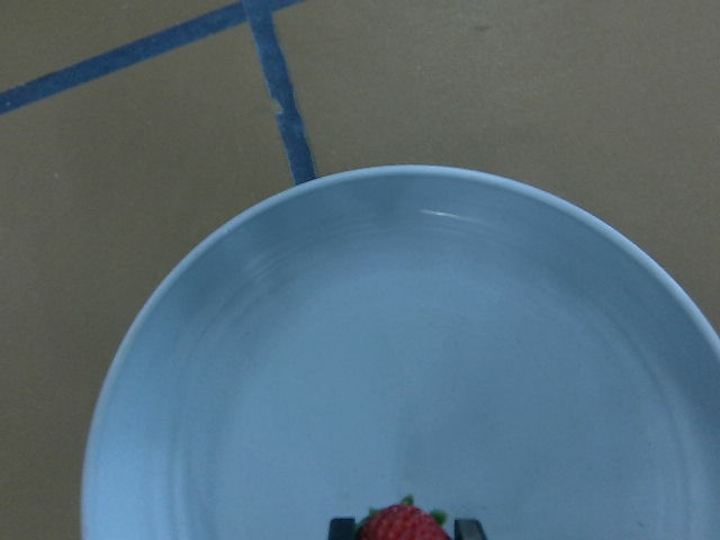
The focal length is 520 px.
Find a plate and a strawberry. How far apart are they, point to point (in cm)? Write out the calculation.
Plate: at (439, 334), depth ≈ 17.6 cm
Strawberry: at (398, 522), depth ≈ 13.9 cm
Gap in the image plane ≈ 4.8 cm
Depth gap = 17.6 − 13.9 = 3.7 cm
Total distance = √(gap in the image plane² + depth gap²) = √(4.8² + 3.7²) = 6.1 cm
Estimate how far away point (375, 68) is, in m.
0.20
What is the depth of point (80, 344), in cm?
20.1
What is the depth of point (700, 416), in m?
0.16
